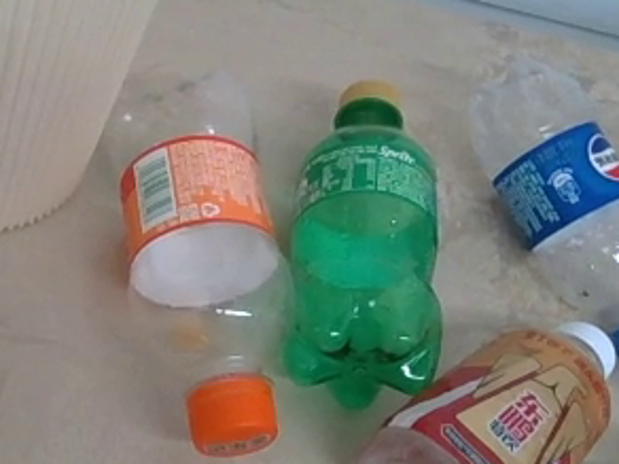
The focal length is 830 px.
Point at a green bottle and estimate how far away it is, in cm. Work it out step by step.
Position in the image: (365, 238)
Opposite edges: (289, 245), (437, 245)
Size in the image = 437 - 289 = 148 px
True size ≈ 6.0 cm
Distance = focal length · true size / size in the image = 830 · 6.0 / 148 = 33.6 cm
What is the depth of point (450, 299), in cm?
39.9
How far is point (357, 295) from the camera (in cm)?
31.2
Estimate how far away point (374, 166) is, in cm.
34.0
